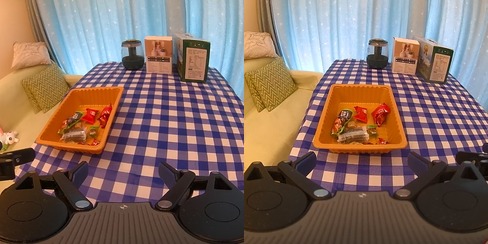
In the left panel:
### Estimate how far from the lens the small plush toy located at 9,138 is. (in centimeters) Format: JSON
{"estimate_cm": 91.0}

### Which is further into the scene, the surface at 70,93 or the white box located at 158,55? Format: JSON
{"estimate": "white box located at 158,55"}

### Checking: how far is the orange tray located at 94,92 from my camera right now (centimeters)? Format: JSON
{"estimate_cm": 52.2}

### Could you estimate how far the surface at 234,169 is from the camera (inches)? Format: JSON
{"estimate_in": 10.5}

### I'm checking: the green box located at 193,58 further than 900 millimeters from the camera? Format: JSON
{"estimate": false}

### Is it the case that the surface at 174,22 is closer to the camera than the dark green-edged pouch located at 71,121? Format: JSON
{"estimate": false}

